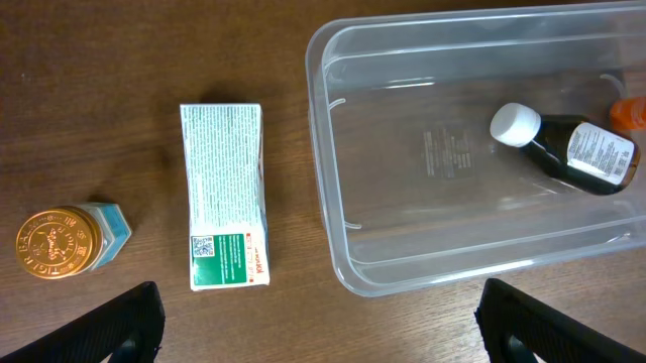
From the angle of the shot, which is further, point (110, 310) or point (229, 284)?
point (229, 284)

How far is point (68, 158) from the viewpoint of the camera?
22.3 centimetres

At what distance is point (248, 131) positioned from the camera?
0.696 feet

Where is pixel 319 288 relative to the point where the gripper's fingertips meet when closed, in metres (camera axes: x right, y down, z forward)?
(-0.003, 0.048, 0.155)

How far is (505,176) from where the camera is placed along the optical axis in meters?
0.276

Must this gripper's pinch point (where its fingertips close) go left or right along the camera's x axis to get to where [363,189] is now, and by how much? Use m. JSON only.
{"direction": "right", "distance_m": 0.032}

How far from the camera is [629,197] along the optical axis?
29.7cm

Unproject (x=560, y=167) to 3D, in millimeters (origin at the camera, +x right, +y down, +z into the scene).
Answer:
(182, -11, 250)

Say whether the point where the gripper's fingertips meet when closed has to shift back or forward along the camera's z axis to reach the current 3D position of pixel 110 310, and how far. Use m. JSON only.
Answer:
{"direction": "back", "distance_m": 0.021}

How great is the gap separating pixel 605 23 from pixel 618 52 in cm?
7.3

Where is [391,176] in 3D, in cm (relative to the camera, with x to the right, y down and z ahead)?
(5.3, -0.4, 26.0)

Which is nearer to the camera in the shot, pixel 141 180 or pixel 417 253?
pixel 141 180

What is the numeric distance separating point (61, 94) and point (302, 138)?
0.552 feet

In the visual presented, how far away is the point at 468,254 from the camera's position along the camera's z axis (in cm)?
27.1

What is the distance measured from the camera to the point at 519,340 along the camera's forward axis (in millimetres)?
77

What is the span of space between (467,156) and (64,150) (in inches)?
11.86

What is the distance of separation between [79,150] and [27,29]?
87 mm

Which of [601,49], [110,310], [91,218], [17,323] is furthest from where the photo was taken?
[601,49]

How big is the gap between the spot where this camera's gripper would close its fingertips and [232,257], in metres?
0.131

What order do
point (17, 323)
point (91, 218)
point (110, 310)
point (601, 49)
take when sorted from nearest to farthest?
point (110, 310) < point (91, 218) < point (17, 323) < point (601, 49)

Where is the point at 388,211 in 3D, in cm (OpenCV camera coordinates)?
(5.0, 2.3, 26.0)

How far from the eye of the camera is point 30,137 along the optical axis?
0.719ft

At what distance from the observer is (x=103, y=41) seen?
22.7cm

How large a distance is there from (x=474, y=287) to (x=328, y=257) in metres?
0.128

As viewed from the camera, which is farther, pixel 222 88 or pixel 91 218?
pixel 222 88

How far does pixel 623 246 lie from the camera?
29.6 cm

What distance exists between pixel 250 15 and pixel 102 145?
0.142 meters
